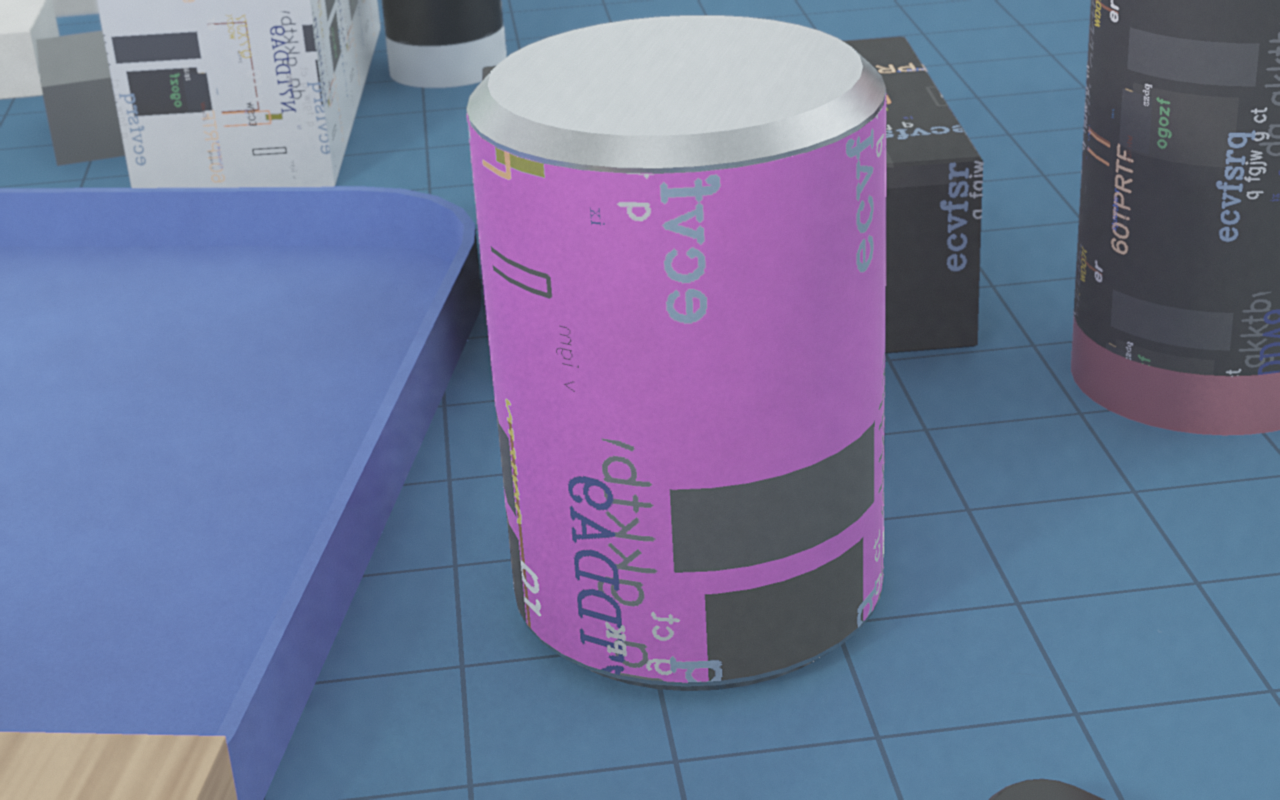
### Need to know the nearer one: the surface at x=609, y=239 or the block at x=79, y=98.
The surface at x=609, y=239 is closest.

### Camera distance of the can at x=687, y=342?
It's 32.9 cm away.

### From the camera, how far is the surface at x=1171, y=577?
39.3 cm.

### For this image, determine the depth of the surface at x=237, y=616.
The camera is 39.2 cm from the surface at x=237, y=616.

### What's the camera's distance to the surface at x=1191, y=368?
Approximately 43.7 cm.

